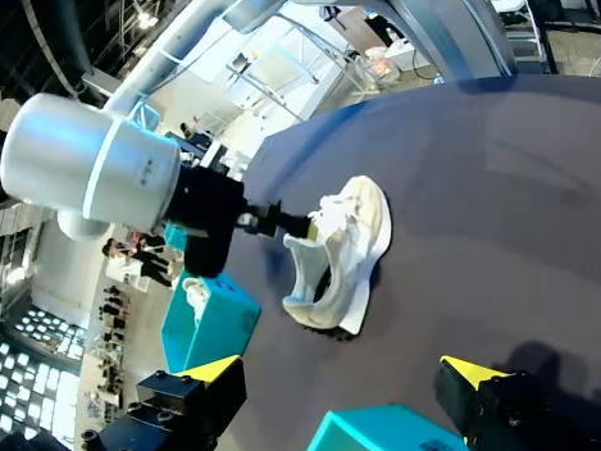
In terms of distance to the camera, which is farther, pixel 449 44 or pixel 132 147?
pixel 449 44

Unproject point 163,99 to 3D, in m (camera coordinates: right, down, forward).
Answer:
(-3.337, -3.049, 5.369)

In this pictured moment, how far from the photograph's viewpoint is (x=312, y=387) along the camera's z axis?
41.2 cm

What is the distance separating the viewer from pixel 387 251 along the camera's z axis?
42.9cm

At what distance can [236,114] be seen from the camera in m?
5.434

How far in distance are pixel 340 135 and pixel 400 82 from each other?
1.845m

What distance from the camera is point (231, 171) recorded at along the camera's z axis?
5.642ft

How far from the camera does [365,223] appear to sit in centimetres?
41.5

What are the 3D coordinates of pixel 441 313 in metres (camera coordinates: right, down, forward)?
(0.185, 0.114, 0.309)

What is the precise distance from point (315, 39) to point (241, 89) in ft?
4.720

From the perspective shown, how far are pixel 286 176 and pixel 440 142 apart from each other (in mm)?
523

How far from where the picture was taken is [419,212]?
0.415m

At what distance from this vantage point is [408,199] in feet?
1.461

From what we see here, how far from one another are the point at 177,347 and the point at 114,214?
74.1 centimetres

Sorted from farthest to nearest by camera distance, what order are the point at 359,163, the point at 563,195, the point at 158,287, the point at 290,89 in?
the point at 158,287 → the point at 290,89 → the point at 359,163 → the point at 563,195

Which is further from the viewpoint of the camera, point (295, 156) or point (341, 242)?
point (295, 156)

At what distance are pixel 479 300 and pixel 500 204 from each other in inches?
5.66

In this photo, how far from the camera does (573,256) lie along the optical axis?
0.196 m

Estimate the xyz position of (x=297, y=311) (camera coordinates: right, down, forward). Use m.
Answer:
(-0.005, 0.122, 0.371)

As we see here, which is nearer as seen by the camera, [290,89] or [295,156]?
[295,156]

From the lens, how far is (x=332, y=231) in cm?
39.1

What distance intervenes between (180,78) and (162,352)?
5.266m

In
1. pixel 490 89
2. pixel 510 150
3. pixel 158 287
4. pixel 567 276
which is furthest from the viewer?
pixel 158 287
